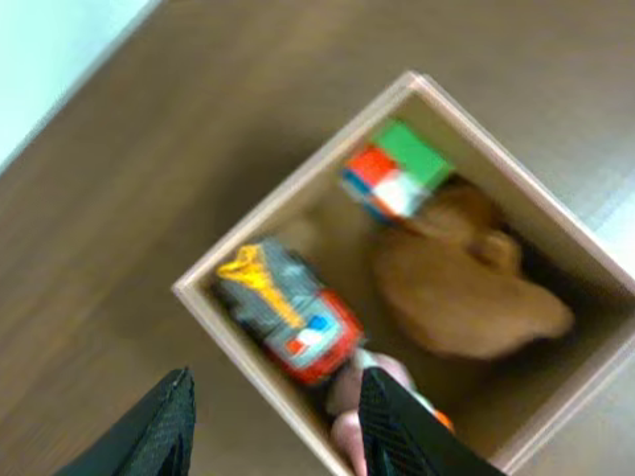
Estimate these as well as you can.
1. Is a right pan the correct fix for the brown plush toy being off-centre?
yes
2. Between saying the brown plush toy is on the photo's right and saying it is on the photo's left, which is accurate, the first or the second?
the first
